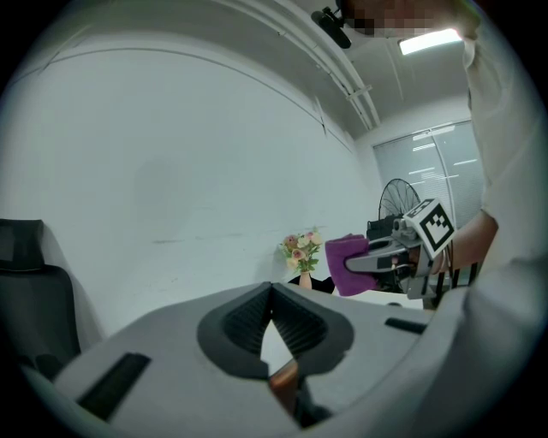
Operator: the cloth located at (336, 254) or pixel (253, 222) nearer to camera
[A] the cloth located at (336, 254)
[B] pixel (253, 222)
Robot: A
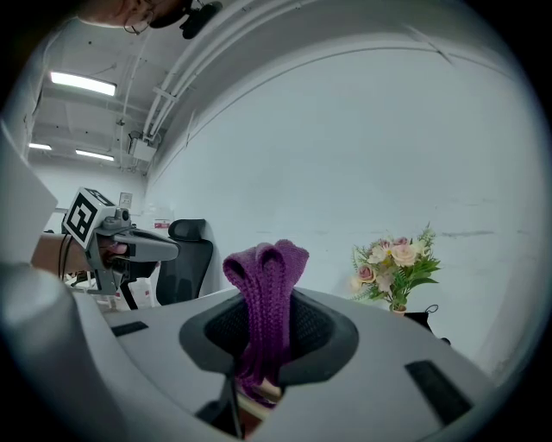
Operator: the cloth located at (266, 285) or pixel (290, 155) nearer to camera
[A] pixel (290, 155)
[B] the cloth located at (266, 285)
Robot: B
